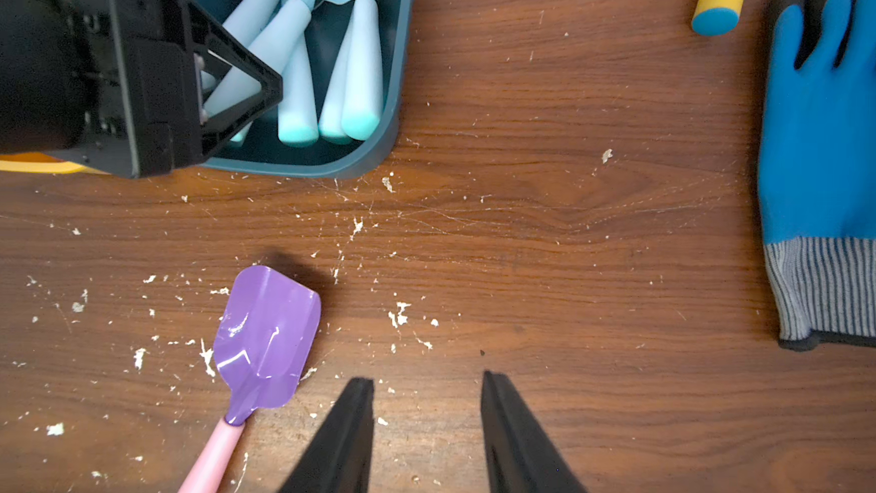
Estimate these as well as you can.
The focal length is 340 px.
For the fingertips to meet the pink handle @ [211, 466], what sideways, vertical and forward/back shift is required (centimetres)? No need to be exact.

14 cm left, 16 cm down and 7 cm forward, gripper frame.

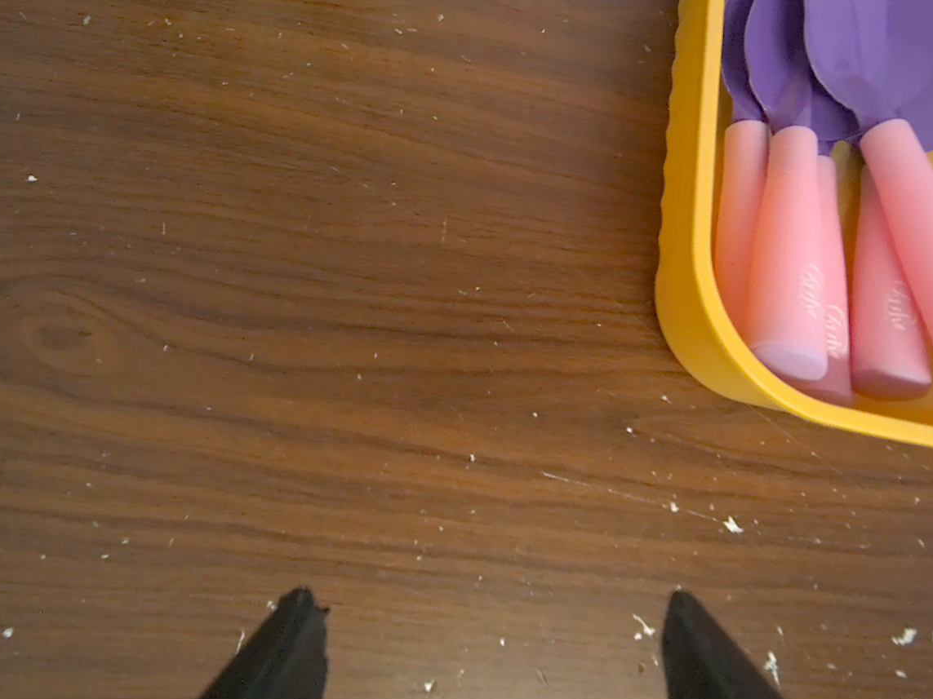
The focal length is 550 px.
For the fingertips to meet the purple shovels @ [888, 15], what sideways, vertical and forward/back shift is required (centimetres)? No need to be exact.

18 cm right, 7 cm up and 20 cm forward, gripper frame.

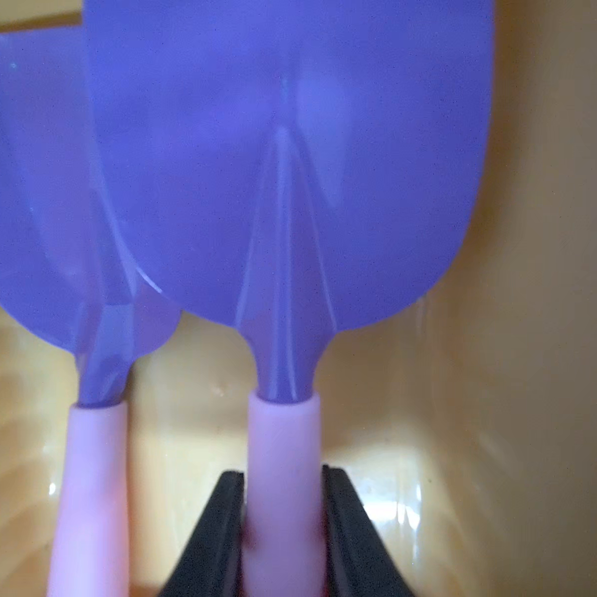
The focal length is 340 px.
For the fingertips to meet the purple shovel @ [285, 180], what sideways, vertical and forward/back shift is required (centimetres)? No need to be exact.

0 cm left, 8 cm up and 2 cm forward, gripper frame.

